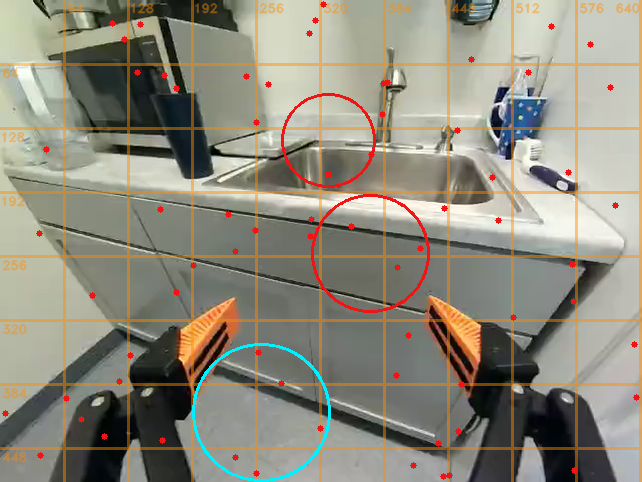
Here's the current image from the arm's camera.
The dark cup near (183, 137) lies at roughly 50.2cm from the camera.
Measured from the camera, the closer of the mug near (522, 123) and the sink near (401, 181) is the mug.
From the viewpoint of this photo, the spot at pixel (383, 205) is 40.8cm away.
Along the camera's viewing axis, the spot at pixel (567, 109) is 49.8cm out.
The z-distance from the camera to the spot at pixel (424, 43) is 72.0cm.
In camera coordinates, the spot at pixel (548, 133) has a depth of 56.4cm.
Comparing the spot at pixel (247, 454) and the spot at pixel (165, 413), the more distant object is the spot at pixel (247, 454).
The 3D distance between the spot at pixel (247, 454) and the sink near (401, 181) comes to 104.3cm.
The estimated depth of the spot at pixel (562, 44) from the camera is 55.1cm.
